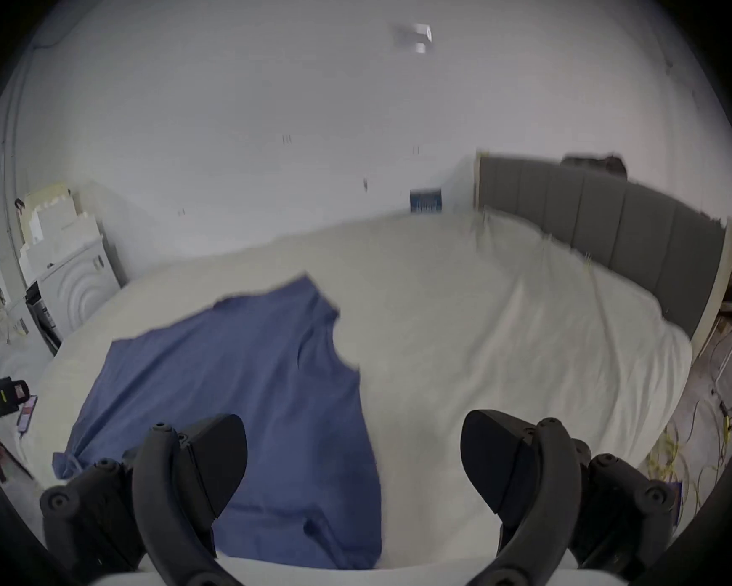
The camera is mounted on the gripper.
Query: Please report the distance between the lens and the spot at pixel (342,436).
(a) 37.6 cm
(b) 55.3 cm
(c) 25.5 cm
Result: c
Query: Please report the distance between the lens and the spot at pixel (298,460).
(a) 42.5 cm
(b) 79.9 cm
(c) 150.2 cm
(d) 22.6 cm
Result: d
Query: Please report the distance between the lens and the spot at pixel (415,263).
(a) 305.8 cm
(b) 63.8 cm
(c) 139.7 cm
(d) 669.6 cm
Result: b
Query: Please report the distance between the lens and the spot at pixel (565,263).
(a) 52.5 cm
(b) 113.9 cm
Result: a
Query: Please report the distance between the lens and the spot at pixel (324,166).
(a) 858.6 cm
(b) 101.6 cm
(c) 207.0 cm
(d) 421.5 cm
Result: b
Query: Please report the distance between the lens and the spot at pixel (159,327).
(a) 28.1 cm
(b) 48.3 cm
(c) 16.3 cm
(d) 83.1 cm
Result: b
